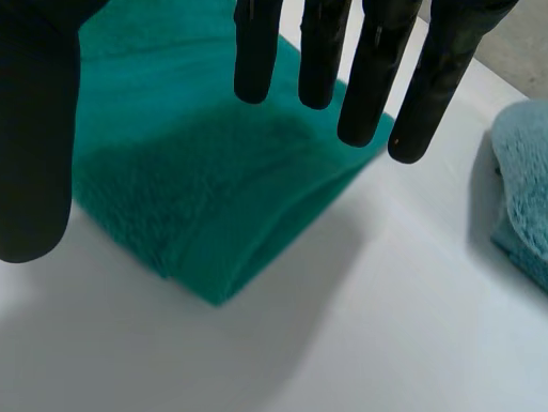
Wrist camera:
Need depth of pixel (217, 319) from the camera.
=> The z-distance from the camera to pixel (217, 319) is 14.9 cm.
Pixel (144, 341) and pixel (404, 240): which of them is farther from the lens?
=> Depth comparison of pixel (144, 341) and pixel (404, 240): the farther is pixel (404, 240).
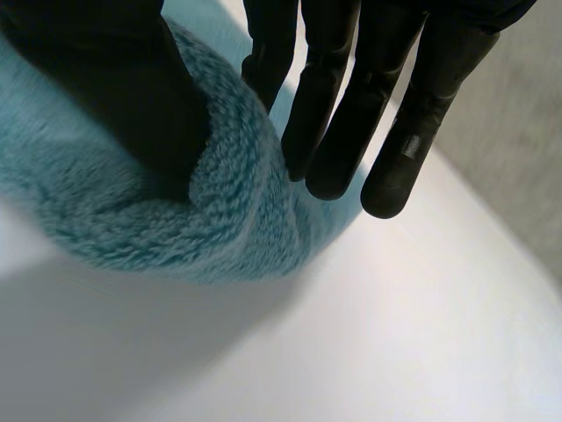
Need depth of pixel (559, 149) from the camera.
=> The z-distance from the camera to pixel (559, 149) is 51.2 cm.
